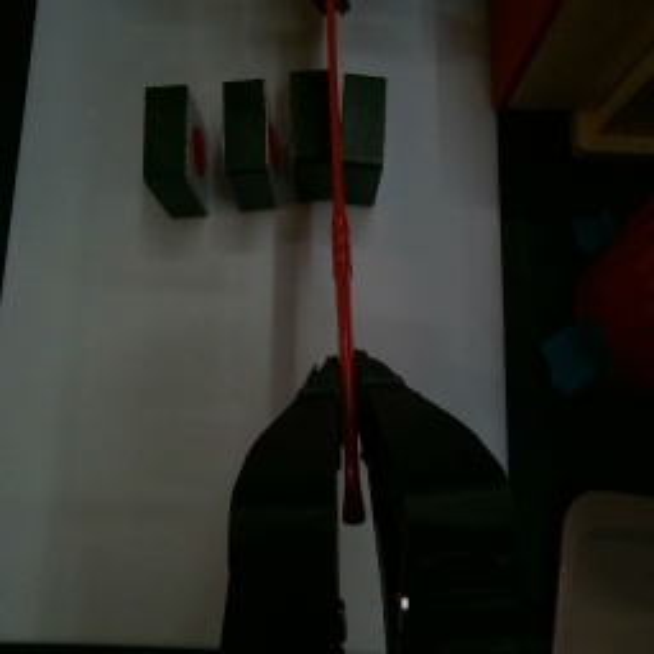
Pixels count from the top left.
To fit around the block at pixel [251, 141], the fingers should spread 1.6 cm.
The z-distance from the camera to the block at pixel [251, 141] is 16.1 cm.
